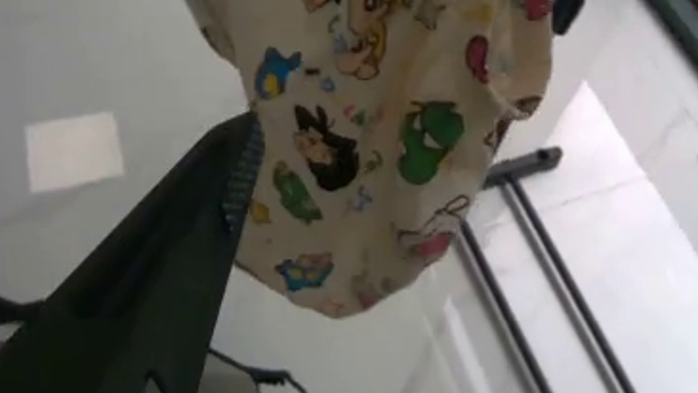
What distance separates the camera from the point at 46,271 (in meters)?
1.102

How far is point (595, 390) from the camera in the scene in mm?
1073

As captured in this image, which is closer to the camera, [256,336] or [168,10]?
[256,336]

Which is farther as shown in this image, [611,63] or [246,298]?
[611,63]

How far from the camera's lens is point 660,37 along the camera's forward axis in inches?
58.66

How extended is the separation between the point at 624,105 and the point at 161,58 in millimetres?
1039

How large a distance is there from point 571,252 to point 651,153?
0.341m

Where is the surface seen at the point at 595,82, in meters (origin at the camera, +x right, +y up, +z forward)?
(0.591, 0.270, 1.403)

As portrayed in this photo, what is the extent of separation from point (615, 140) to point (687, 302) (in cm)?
38.5

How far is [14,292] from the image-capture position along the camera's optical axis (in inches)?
42.56

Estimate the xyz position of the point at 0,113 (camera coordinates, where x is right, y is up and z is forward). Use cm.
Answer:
(-63.4, 15.6, 123.4)

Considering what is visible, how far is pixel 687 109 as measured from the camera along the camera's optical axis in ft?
4.535

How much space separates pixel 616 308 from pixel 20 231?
106.9 cm

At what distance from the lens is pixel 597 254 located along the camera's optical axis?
3.929ft

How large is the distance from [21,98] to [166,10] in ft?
1.122

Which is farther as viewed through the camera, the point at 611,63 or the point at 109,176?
the point at 611,63

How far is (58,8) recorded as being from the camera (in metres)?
1.366

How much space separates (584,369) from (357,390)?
407 mm

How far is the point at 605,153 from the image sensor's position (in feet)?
4.297

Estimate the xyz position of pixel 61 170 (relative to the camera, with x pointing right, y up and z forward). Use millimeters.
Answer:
(-506, 49, 1192)

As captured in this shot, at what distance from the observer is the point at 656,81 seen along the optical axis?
4.658 feet
